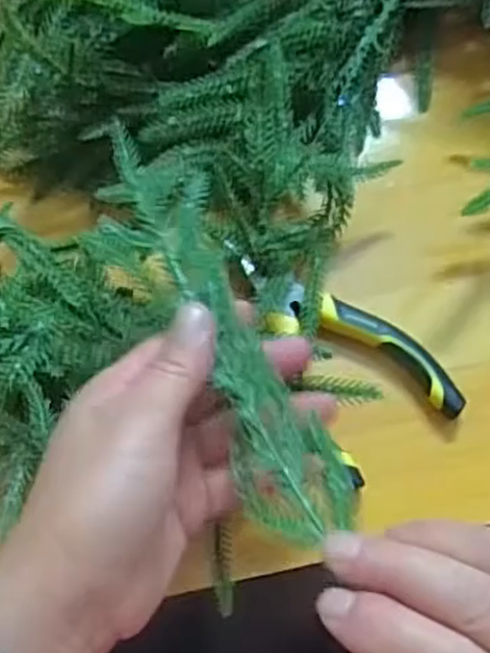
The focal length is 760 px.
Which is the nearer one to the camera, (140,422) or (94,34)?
(140,422)

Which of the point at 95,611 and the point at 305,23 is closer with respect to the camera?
the point at 95,611

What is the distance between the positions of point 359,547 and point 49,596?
0.320 feet

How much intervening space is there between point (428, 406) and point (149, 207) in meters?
0.17

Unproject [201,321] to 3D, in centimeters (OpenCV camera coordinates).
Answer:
(-1.6, -0.2, 27.3)

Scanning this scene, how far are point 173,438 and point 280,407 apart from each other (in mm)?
54

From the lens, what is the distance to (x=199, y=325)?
10.70 inches

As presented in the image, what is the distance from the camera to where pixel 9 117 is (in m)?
0.37

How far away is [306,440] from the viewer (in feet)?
0.93

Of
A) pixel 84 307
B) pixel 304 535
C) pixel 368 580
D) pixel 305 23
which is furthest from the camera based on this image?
pixel 305 23

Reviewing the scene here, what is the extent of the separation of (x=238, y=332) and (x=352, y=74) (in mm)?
193

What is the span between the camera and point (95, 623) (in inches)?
9.25

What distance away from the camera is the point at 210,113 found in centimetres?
36.6

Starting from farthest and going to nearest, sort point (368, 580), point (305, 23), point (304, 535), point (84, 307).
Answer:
point (305, 23) → point (84, 307) → point (304, 535) → point (368, 580)

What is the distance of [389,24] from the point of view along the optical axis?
429 mm

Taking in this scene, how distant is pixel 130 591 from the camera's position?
0.790ft

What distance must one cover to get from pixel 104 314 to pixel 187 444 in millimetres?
85

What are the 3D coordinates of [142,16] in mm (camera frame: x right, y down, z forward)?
(-48, -143, 362)

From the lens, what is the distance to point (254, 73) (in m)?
0.38

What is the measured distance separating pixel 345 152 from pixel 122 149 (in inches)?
5.06

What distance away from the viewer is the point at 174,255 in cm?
30.6

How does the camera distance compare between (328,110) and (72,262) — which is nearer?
(72,262)

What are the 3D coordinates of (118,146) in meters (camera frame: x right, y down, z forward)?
(-0.059, -0.084, 0.360)
